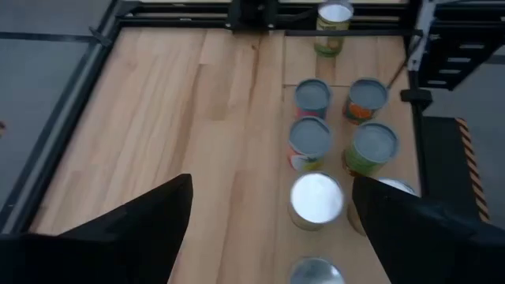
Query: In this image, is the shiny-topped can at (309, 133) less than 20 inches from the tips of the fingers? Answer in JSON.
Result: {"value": true}
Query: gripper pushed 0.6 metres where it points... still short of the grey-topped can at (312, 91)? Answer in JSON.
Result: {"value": false}
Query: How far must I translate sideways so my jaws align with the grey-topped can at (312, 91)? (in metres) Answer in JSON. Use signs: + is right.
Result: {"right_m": 0.091}
